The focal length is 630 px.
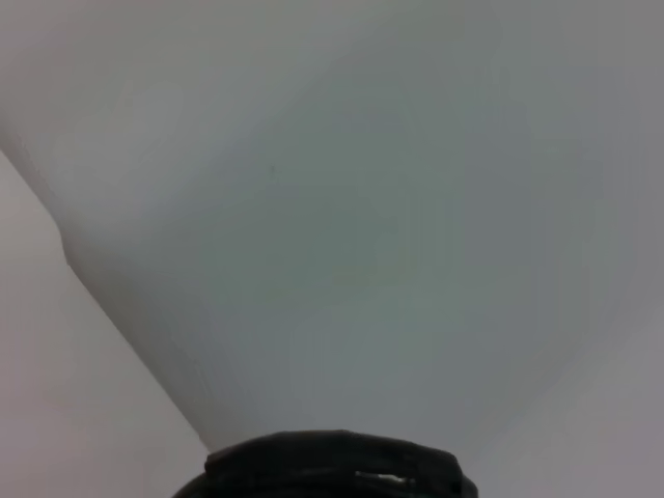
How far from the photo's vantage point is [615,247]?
398 mm

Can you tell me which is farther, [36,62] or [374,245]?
[36,62]

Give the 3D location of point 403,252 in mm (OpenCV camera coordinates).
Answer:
(44, 1, 430)

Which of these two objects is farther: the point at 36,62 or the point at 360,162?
the point at 36,62

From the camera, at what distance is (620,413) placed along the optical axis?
39.2 centimetres

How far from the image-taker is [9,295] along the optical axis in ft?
1.246

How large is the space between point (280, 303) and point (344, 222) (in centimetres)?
7.4

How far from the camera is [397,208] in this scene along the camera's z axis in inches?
17.07

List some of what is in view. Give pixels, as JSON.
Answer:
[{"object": "teapot", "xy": [333, 466]}]

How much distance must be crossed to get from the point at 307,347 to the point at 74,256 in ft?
0.644

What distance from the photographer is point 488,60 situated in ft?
1.400

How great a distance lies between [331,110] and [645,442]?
0.298 m

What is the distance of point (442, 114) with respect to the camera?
431 mm

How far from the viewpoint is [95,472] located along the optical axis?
0.327 m

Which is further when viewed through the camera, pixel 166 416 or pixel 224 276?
pixel 224 276

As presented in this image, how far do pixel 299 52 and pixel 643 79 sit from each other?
233mm

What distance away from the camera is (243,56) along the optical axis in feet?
1.547

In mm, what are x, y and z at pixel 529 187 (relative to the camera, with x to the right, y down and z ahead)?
(125, -42, 413)
